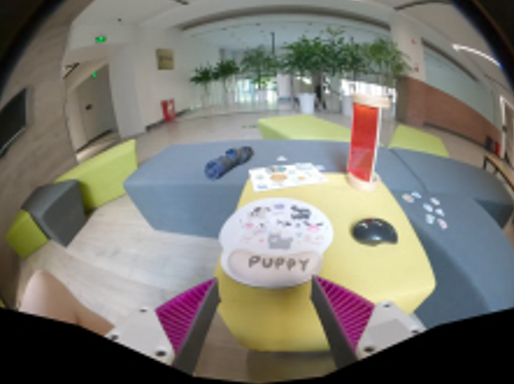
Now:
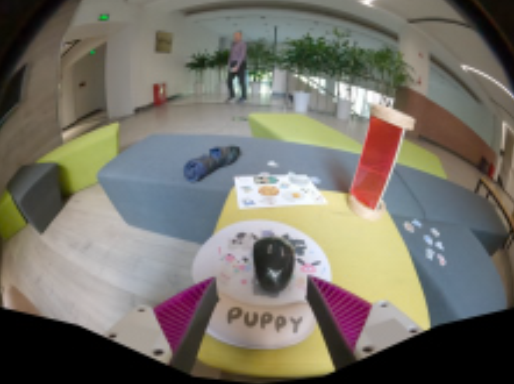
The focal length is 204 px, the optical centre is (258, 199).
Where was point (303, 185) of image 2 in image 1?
[308, 170]
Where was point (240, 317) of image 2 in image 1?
[259, 262]
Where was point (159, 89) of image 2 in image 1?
[167, 106]
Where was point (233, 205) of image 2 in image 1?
[250, 190]
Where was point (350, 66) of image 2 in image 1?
[348, 62]
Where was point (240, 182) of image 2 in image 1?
[254, 174]
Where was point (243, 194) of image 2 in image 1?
[257, 181]
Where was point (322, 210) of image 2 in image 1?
[324, 187]
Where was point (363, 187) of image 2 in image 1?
[358, 165]
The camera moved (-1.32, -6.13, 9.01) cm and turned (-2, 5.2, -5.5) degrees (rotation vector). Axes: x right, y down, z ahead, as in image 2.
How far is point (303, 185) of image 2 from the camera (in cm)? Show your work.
Match in image 1: (308, 170)
Lens distortion: small
With the camera's turn undone = (308, 170) rotated by (2, -5.2, 5.5) degrees = (292, 167)
Parallax in y = 167 − 185 = -18 px
Pixels from centre = 167 − 199 = -32 px
Depth = (focal length × move down − pixels from centre × move ahead) ÷ parallax = (204 × (-6.13) − (-32) × 9.01) ÷ (-18) = (-1250.52 − (-288.32)) ÷ (-18) = -962.2 ÷ (-18) = 53.5 cm
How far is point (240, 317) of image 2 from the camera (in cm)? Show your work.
Match in image 1: (259, 262)
Lens distortion: too large to triangulate
Estimated depth ≈ 22.2 cm
